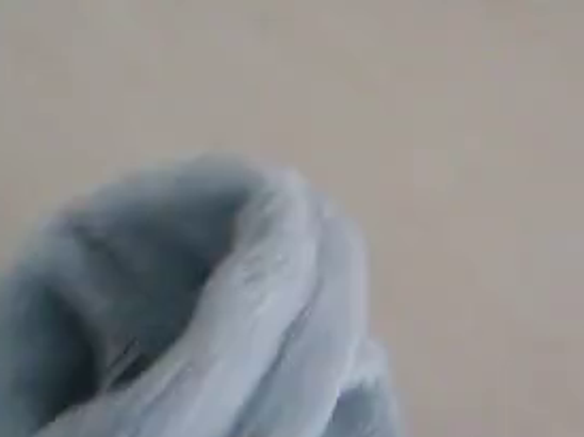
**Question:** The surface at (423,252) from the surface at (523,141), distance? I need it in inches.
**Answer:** 3.1 in

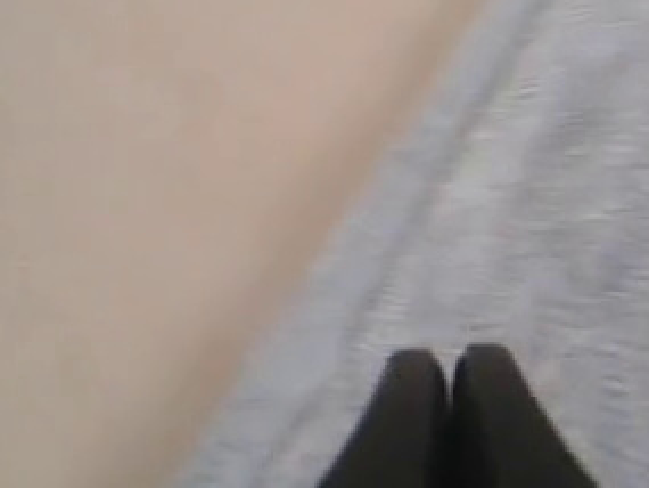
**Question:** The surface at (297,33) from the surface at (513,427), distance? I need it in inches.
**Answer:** 9.6 in

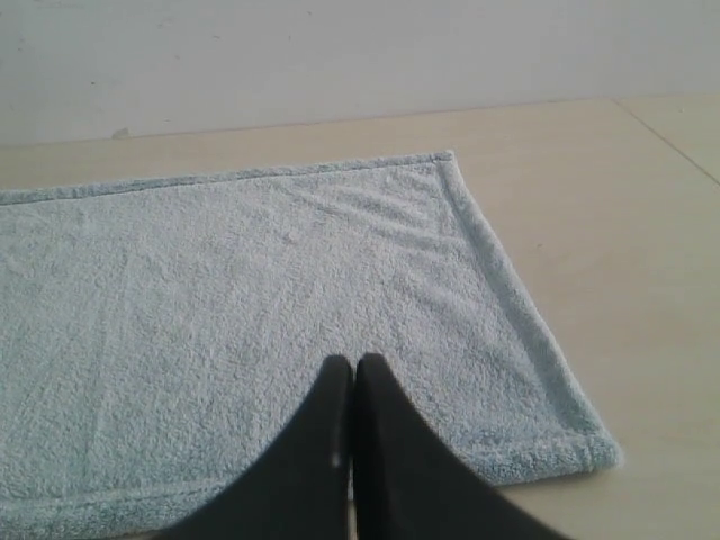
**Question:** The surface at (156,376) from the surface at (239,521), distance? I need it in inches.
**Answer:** 11.2 in

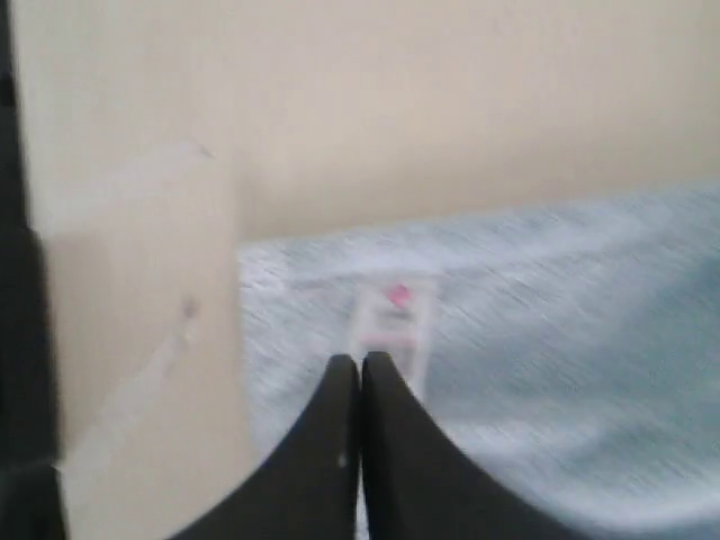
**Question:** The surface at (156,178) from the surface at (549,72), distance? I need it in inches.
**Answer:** 7.0 in

